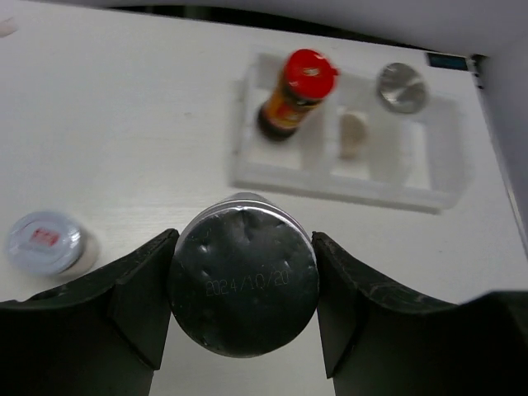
[INFO] the round jar at (x=243, y=284) grip opening: 5 centimetres
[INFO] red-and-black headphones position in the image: not in view
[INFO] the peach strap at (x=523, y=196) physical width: not visible
[INFO] white moulded tray pixel: (x=396, y=194)
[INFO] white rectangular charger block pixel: not in the image
[INFO] small shiny-lidded jar pixel: (x=44, y=243)
[INFO] silver-capped bottle pixel: (x=401, y=87)
